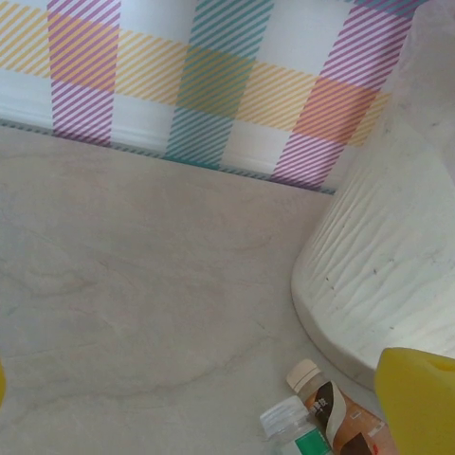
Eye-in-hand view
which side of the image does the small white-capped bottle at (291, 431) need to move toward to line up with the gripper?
left
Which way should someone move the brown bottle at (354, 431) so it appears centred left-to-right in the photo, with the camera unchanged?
left
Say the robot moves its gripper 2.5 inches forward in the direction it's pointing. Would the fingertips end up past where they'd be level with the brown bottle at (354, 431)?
nope
